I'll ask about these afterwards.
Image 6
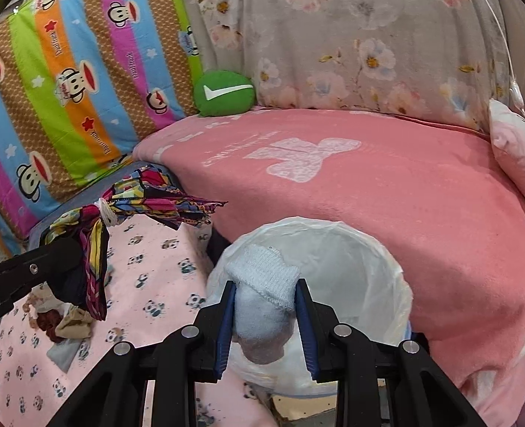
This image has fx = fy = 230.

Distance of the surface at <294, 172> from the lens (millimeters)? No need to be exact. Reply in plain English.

The depth at the surface at <294, 172> is 462 mm.

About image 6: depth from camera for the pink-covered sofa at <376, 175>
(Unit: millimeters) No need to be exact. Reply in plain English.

As far as I can tell, the pink-covered sofa at <376, 175> is 413 mm from the camera.

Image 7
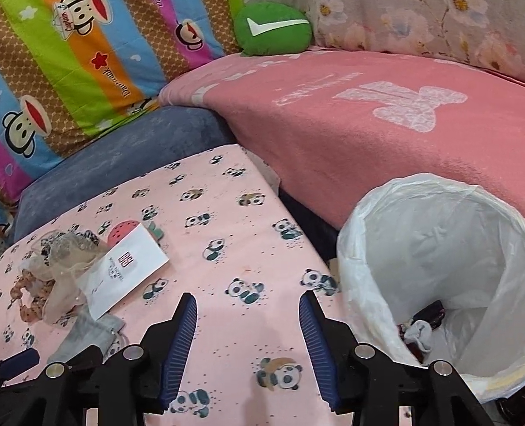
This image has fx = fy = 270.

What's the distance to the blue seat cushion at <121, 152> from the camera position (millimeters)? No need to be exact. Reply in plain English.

Measured from the camera, the blue seat cushion at <121, 152> is 718 mm away.

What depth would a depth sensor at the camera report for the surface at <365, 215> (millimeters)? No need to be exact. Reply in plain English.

The distance from the camera to the surface at <365, 215> is 262 mm.

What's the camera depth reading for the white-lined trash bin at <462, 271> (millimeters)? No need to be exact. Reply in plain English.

In camera coordinates, the white-lined trash bin at <462, 271> has a depth of 319 mm.

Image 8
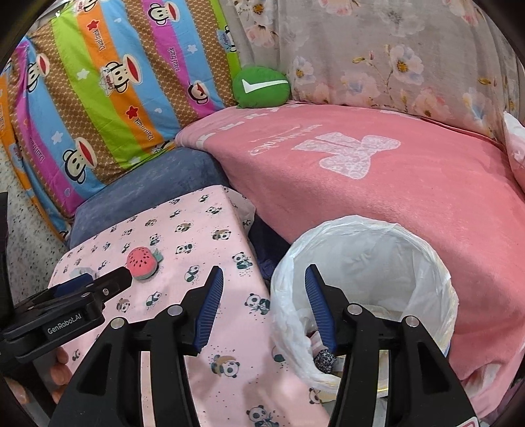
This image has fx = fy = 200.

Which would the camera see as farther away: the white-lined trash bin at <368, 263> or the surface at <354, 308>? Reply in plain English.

Given the white-lined trash bin at <368, 263> and the surface at <354, 308>, the farther one from the lens is the white-lined trash bin at <368, 263>.

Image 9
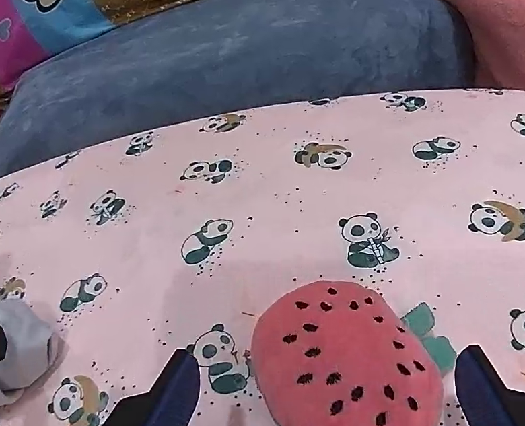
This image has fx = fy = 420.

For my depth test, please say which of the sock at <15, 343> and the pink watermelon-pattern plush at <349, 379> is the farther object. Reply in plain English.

From the camera's viewpoint, the farther of the sock at <15, 343> and the pink watermelon-pattern plush at <349, 379> is the sock.

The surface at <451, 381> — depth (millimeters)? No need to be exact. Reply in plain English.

Looking through the camera, the surface at <451, 381> is about 139 mm away.

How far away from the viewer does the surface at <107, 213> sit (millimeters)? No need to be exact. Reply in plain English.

The picture puts the surface at <107, 213> at a depth of 274 mm.

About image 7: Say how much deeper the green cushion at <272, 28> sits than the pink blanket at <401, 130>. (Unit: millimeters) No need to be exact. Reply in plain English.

Compared with the pink blanket at <401, 130>, the green cushion at <272, 28> is farther from the lens by 680 mm.

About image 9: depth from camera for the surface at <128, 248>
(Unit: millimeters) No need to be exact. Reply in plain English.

The surface at <128, 248> appears at a camera distance of 242 mm.

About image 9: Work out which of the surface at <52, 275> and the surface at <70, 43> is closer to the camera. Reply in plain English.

Of the two, the surface at <52, 275> and the surface at <70, 43>, the one nearest the camera is the surface at <52, 275>.

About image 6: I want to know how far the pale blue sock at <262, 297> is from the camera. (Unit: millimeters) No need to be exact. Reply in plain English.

The z-distance from the camera to the pale blue sock at <262, 297> is 104 mm.

